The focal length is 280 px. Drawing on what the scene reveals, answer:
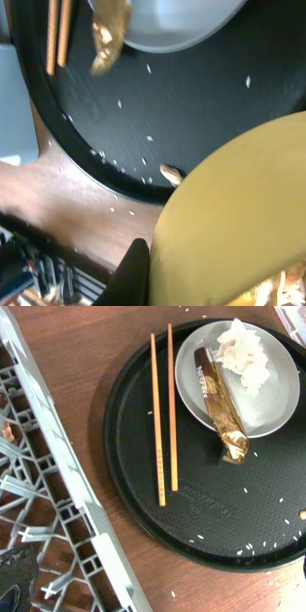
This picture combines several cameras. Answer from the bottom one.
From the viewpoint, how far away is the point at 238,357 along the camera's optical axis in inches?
15.24

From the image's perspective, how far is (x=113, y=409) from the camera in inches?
14.72

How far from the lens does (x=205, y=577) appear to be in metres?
0.34

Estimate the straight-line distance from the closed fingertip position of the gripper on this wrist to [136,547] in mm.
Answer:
262

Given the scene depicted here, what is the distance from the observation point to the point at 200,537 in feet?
1.14

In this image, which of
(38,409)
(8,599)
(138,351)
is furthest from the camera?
(138,351)

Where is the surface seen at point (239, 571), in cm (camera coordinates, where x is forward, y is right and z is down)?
(32.7, 10.5, 13.7)

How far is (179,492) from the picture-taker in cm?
36.1

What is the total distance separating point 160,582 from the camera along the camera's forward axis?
1.100 ft

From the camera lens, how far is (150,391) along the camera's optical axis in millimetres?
394

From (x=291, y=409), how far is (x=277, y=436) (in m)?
0.04

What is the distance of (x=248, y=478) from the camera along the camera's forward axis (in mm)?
371

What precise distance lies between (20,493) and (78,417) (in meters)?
0.13

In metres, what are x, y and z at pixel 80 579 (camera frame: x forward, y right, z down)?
(0.316, -0.081, 0.136)

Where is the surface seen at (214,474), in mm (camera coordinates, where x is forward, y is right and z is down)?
(370, 84, 21)

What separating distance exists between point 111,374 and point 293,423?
278mm

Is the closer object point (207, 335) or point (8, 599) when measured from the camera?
point (8, 599)

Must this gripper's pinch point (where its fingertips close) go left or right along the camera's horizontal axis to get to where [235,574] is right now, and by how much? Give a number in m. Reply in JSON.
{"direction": "right", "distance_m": 0.098}

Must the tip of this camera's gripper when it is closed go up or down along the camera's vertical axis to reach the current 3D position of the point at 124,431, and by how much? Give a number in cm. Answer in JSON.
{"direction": "up", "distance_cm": 7.1}

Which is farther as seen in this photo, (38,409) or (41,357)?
(41,357)

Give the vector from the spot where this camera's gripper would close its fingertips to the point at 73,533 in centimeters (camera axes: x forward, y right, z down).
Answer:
(24.1, -10.0, 5.5)

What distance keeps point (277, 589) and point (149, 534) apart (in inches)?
7.10

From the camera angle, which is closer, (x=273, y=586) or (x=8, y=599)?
(x=8, y=599)

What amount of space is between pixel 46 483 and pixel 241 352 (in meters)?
0.32

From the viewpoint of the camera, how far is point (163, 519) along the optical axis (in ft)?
1.15

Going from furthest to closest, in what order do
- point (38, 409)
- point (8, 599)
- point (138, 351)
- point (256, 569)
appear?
point (138, 351), point (256, 569), point (38, 409), point (8, 599)

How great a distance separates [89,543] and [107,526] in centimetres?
3.8
